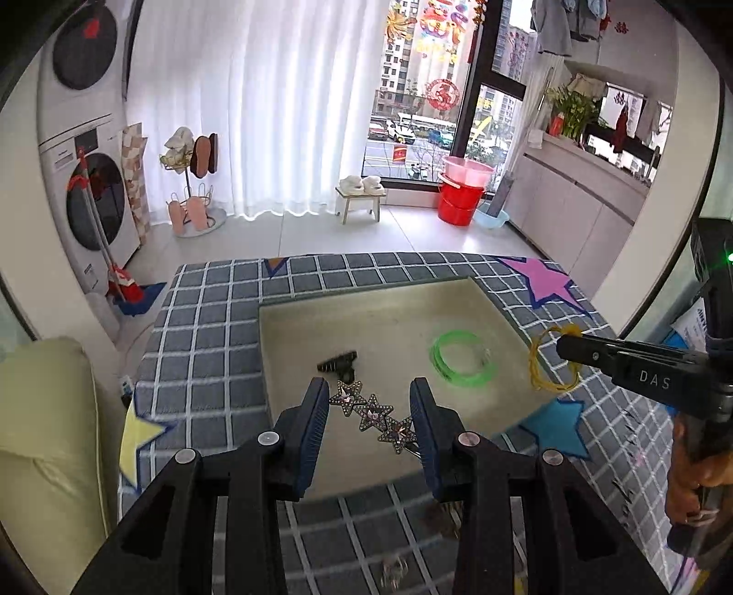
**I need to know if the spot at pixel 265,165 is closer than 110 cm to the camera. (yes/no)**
no

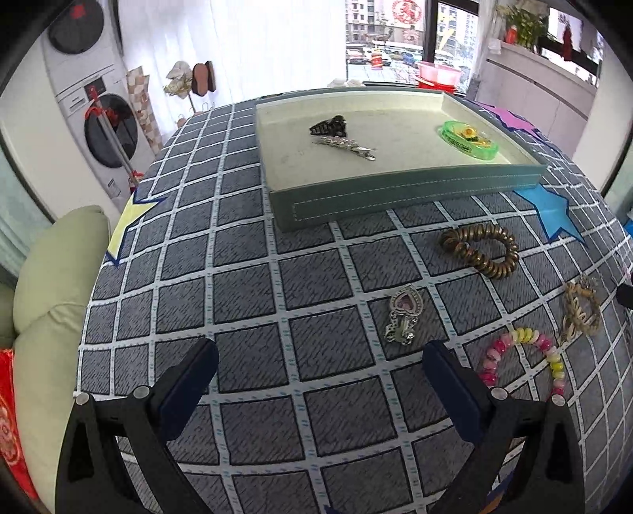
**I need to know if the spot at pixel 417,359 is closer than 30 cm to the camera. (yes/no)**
yes

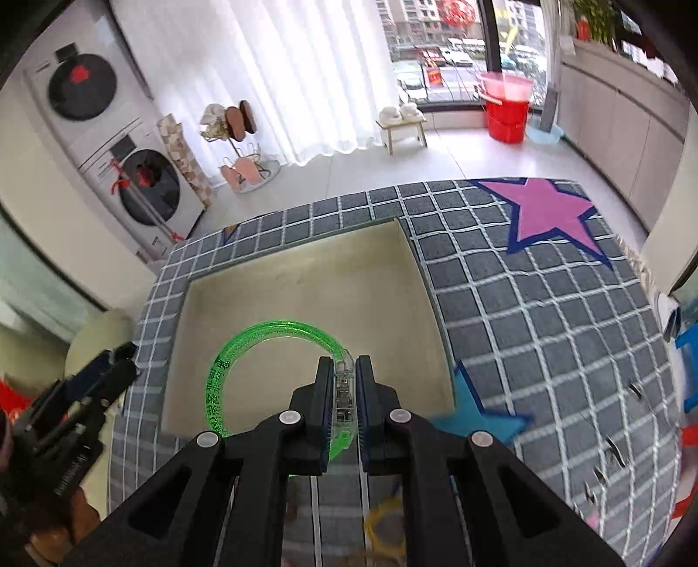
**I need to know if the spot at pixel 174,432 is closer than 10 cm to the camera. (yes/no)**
no

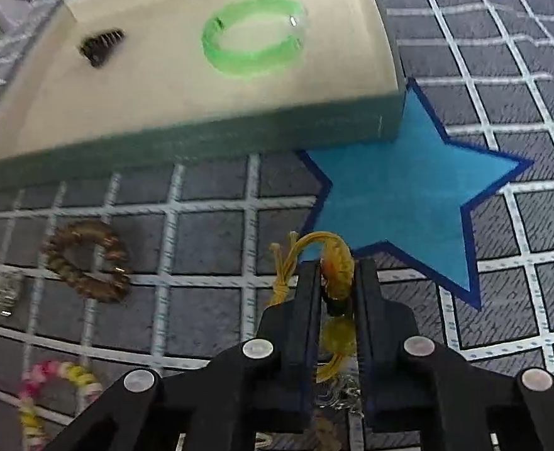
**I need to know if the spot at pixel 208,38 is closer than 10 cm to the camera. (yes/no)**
no

